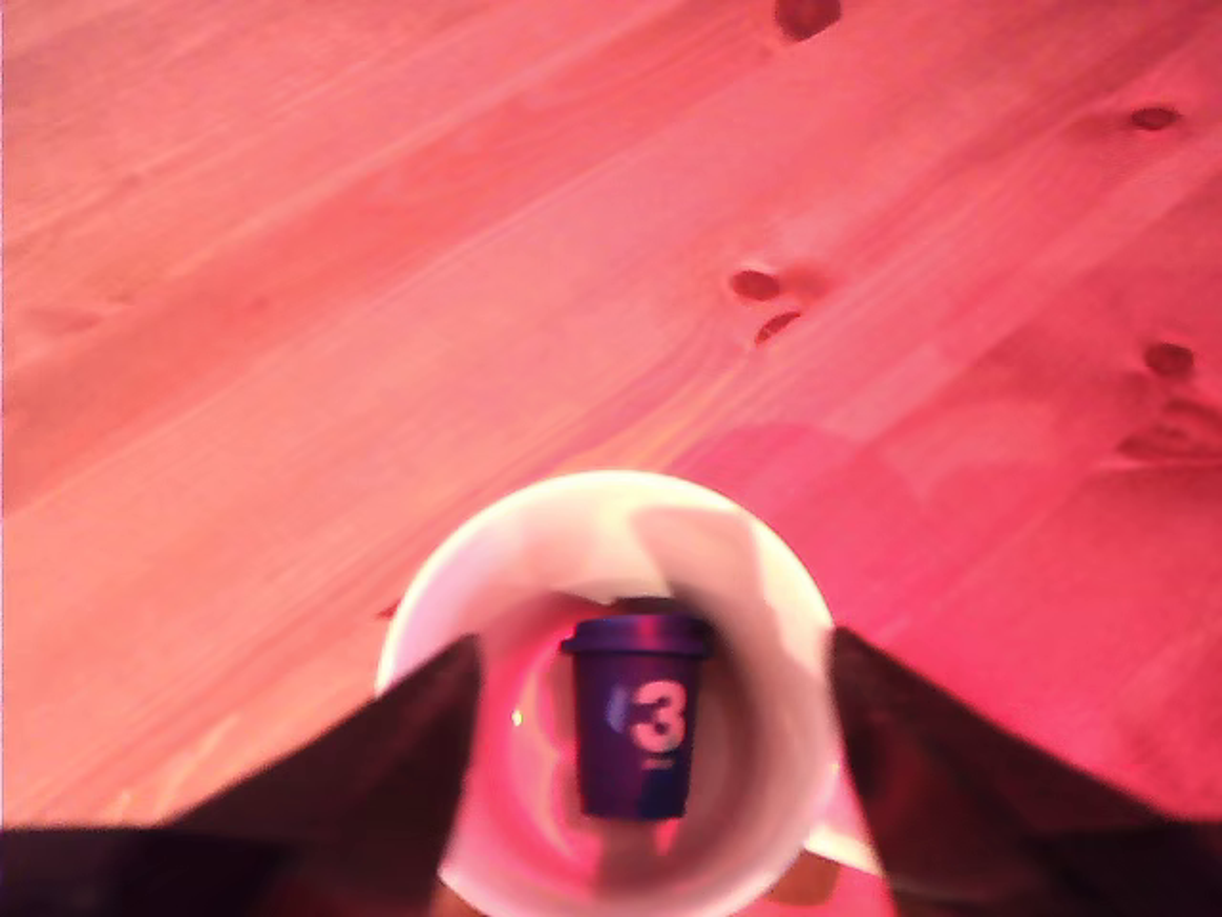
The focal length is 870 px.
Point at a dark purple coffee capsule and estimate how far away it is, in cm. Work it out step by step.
Position in the image: (642, 713)
Endpoints: (635, 616), (635, 820)
Size in pixels = 820 - 616 = 204 px
Real size: about 4.3 cm
Distance from the camera = focal length * real size / size in pixels = 870 * 4.3 / 204 = 18.3 cm
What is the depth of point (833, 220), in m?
0.292
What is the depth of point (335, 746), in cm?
9.7
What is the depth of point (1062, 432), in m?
0.257
